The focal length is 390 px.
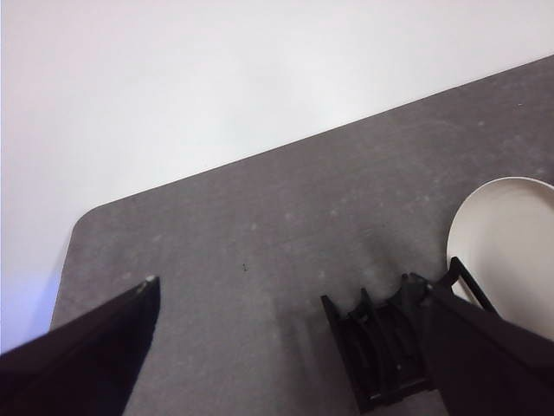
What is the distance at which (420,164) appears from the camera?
2.357ft

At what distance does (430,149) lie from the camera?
2.421 ft

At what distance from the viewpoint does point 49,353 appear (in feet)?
0.271

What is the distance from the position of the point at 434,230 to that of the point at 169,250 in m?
0.461

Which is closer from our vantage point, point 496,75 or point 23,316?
point 23,316

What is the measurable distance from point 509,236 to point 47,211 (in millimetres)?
864

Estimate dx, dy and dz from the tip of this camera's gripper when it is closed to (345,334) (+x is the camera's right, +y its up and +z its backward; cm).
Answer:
(8.1, -13.7, -38.0)

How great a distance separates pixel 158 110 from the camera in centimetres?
74.6

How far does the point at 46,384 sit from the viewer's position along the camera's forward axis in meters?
0.077

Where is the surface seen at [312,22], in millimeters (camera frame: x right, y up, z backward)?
(50, 325, -691)

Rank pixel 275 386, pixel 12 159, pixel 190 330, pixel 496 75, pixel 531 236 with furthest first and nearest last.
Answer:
pixel 496 75, pixel 12 159, pixel 190 330, pixel 275 386, pixel 531 236

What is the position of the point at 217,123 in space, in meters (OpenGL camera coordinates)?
(-0.132, 0.171, -0.789)

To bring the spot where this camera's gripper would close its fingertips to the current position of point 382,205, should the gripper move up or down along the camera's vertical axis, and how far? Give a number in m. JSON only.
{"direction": "up", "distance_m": 0.032}

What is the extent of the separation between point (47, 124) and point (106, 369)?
2.494 ft

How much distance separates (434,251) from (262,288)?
267 millimetres

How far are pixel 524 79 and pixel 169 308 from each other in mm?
818

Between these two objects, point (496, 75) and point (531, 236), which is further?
point (496, 75)

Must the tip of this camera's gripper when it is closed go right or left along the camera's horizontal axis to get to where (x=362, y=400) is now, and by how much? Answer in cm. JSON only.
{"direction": "right", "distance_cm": 9.1}

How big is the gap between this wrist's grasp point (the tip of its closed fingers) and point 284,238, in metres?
0.544

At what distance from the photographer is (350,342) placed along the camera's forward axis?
19.92 inches

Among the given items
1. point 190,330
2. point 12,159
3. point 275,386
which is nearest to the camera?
point 275,386

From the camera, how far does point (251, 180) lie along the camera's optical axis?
801mm

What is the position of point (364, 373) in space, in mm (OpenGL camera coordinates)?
(98, -199, -475)

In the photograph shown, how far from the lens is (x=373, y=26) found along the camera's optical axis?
716 millimetres

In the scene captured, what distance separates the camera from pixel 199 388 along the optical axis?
1.745 feet

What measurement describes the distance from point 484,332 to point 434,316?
0.070 feet

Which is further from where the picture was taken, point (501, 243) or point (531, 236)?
point (501, 243)
